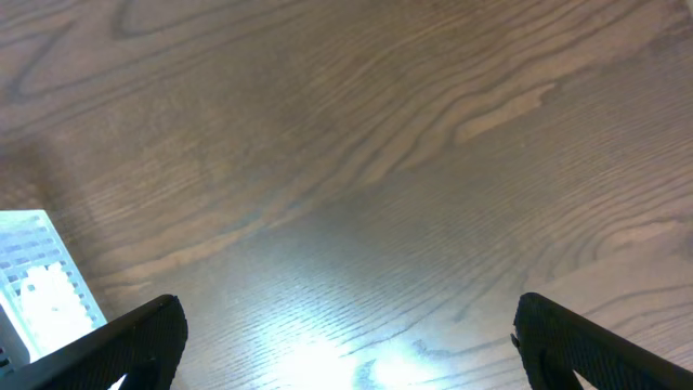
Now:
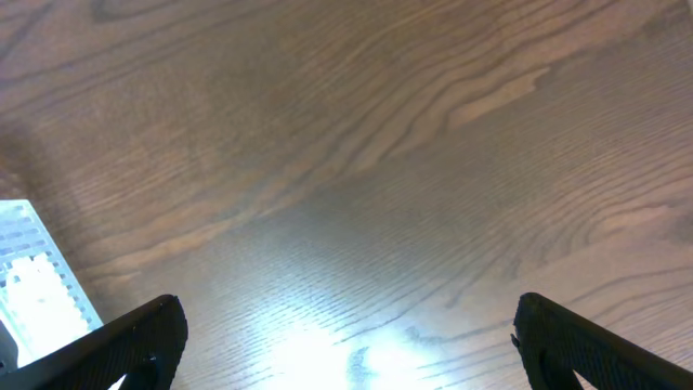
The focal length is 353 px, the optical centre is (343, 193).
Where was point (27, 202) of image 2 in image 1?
[43, 212]
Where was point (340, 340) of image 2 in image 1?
[347, 353]
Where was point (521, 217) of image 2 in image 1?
[528, 230]
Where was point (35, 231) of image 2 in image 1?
[50, 240]
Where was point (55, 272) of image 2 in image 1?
[68, 281]
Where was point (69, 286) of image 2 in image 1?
[81, 295]
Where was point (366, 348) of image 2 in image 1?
[373, 361]
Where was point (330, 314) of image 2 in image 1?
[338, 326]
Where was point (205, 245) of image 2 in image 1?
[214, 256]
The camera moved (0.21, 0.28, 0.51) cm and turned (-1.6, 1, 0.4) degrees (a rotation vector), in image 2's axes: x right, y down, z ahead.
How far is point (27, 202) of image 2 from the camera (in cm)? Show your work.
In image 1: (43, 212)
Lens distortion: small
Without the rotation = (43, 212) rotated by (1.6, -1, -0.4) degrees = (33, 204)
Parallax in x = 33 - 27 = 6 px, too small to triangulate
Depth by eye ≈ 37.3 cm
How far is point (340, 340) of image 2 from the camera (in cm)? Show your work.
In image 1: (347, 353)
Lens distortion: small
Without the rotation = (347, 353) rotated by (1.6, -1, -0.4) degrees = (342, 341)
Parallax in x = 342 - 340 = 2 px, too small to triangulate
Depth by eye ≈ 39.2 cm
